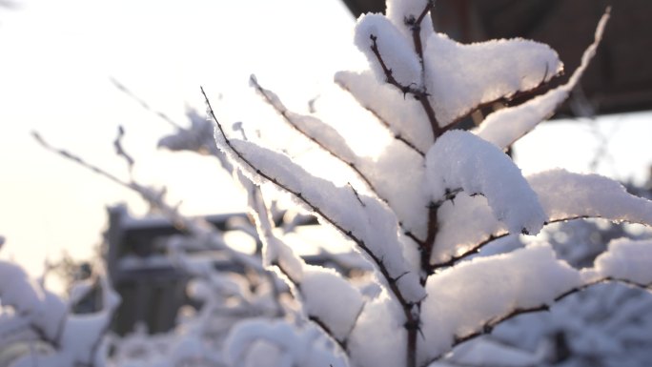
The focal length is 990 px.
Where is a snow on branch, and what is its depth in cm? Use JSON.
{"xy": [332, 210], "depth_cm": 59.8}
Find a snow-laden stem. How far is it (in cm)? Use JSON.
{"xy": [358, 241], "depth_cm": 59.6}
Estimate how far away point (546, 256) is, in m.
0.659
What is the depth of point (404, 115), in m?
0.632
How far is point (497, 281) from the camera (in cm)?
65.5
